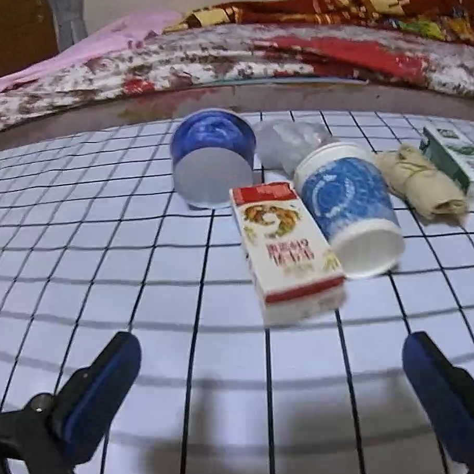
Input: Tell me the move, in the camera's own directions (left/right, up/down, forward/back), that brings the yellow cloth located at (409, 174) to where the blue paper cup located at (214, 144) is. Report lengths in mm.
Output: 168 mm left, 15 mm up and 25 mm back
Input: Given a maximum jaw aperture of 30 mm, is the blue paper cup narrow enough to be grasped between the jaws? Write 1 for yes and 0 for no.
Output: 0
